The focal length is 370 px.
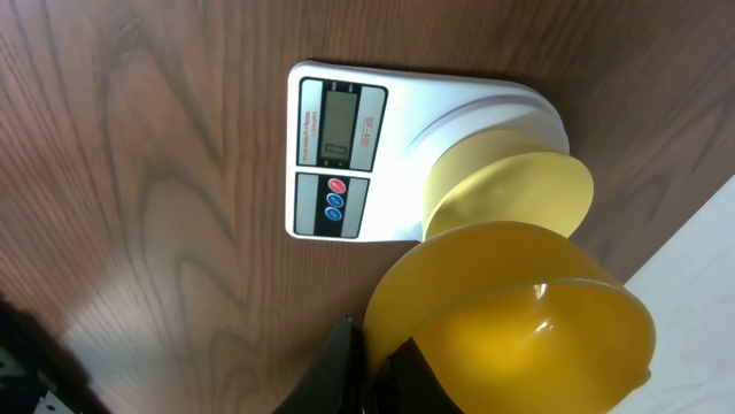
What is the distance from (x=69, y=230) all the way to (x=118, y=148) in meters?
0.095

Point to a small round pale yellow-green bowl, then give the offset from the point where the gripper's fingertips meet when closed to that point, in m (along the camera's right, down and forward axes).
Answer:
(518, 197), offset (0.093, -0.041, 0.139)

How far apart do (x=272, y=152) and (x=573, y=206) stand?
214 mm

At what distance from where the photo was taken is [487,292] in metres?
0.071

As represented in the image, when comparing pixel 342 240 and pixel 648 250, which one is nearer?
pixel 342 240

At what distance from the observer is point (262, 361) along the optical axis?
1.610ft

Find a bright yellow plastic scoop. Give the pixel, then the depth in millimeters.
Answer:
[523,328], 107 millimeters

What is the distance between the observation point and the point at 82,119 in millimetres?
232

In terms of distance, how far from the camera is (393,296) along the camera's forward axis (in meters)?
0.083

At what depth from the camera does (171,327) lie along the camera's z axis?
1.319 ft

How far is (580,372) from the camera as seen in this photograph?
0.107m

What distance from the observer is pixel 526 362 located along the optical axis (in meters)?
0.109

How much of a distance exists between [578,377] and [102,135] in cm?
28.9

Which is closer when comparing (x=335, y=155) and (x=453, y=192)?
(x=453, y=192)

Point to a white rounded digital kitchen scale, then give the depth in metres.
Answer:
[401,127], 0.256 metres

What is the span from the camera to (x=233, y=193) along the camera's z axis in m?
0.295

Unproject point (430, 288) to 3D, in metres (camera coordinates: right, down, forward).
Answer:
(0.012, 0.016, 0.077)

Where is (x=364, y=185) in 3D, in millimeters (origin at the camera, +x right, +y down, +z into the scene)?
(-5, -17, 289)

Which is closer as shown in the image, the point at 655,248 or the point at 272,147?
the point at 272,147

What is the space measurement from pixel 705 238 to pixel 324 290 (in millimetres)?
456
